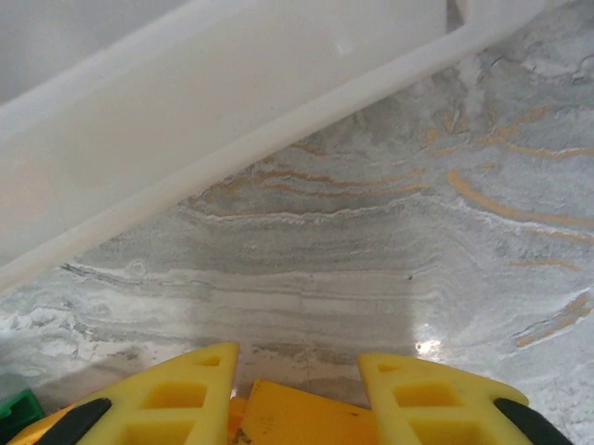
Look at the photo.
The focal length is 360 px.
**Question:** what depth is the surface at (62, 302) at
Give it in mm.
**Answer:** 101 millimeters.

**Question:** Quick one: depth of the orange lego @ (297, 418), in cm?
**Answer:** 8.8 centimeters.

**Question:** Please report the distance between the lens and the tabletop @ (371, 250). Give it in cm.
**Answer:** 9.7 centimeters.

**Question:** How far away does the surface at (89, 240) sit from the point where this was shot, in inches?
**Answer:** 2.6 inches.

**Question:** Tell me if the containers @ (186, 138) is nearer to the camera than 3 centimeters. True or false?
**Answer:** False.

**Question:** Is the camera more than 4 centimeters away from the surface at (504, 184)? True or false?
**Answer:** True.

